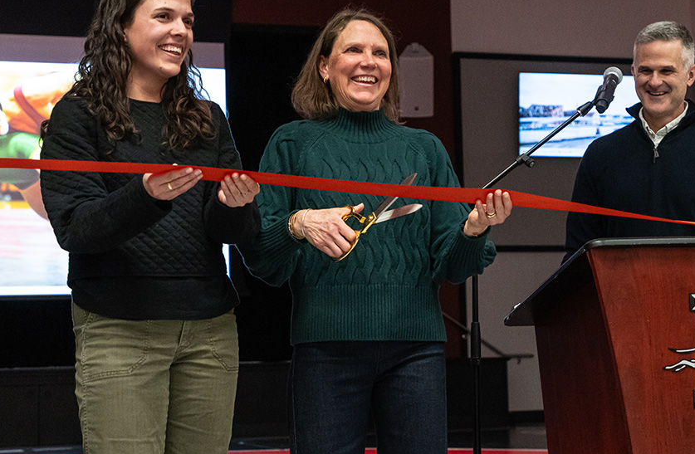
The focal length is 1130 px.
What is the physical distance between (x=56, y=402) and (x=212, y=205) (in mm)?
6791

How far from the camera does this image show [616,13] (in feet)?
38.4

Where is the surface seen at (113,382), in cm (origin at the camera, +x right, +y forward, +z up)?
(-41, 201, -27)

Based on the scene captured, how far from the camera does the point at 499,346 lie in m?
10.9

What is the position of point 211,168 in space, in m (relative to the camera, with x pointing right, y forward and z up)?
(-0.24, 1.98, 0.10)

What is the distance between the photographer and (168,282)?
2.06m

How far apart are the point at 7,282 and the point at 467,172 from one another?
443 centimetres

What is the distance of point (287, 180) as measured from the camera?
2.10m

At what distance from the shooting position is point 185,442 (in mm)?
2104

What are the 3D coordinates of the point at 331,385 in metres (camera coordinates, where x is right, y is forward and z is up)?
(-0.03, 2.19, -0.30)

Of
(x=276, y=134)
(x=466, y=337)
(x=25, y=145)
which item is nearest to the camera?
(x=276, y=134)

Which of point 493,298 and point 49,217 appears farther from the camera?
point 493,298

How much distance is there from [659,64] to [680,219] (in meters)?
0.45

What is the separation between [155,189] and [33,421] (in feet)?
22.8

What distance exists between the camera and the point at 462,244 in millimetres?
2224

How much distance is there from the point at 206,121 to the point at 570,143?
9236mm

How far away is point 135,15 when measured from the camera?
7.15ft

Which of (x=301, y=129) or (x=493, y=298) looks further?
(x=493, y=298)

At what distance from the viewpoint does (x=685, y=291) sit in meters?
2.16

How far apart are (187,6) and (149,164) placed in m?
0.40

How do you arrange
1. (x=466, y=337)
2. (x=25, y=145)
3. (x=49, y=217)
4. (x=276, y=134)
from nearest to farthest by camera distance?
(x=49, y=217), (x=276, y=134), (x=25, y=145), (x=466, y=337)

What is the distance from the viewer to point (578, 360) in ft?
7.80

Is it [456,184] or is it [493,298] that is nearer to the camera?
[456,184]
